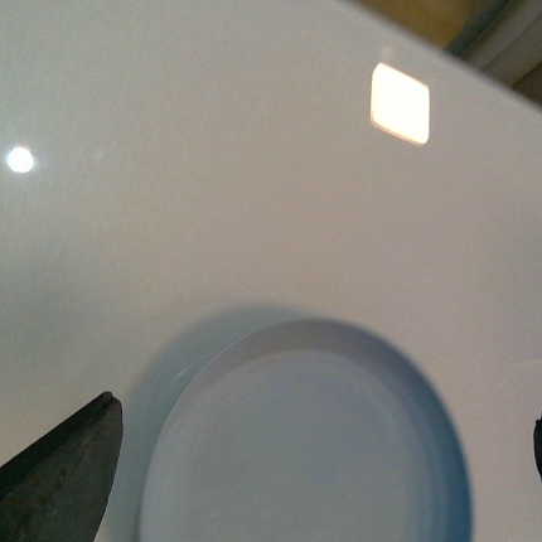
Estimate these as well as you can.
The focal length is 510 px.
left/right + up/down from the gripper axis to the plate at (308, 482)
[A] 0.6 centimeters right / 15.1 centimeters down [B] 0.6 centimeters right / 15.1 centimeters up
[A] 0.6 centimeters right / 15.1 centimeters down
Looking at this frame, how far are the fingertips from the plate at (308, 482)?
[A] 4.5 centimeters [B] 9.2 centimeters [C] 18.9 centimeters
[C] 18.9 centimeters
